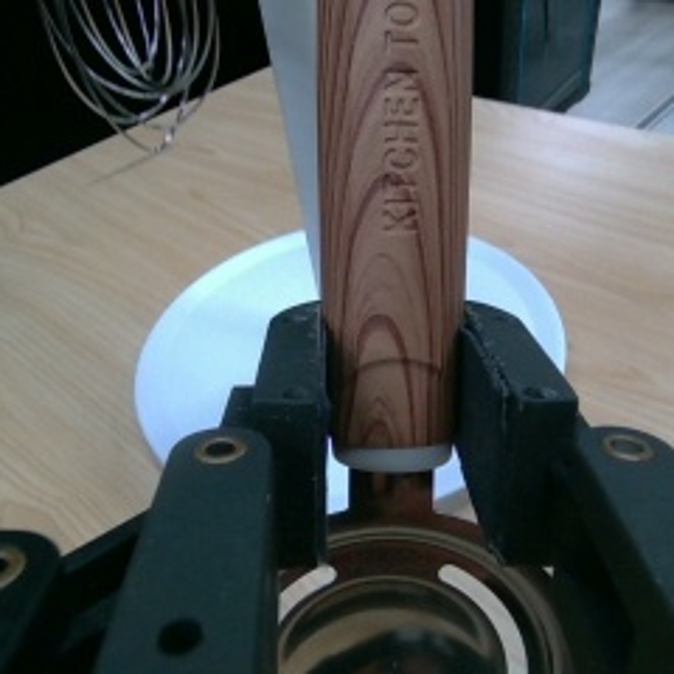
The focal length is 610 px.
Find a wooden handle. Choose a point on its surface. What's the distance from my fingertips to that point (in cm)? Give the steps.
Where the fingertips would meet: pixel (403, 372), depth: about 11.2 cm
Wooden handle: pixel (394, 43), depth: about 8.8 cm
Ahead = object depth - fingertip depth = 8.8 - 11.2 = -2.4 cm
Right of the fingertips: about -0.3 cm
Down from the fingertips: about -4.9 cm
Distance = sqrt(ahead^2 + right^2 + down^2) = sqrt((-2.4)^2 + (-0.3)^2 + (-4.9)^2) = 5.5 cm
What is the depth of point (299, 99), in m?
0.21
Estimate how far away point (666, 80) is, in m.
2.16
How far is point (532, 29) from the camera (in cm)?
161.4
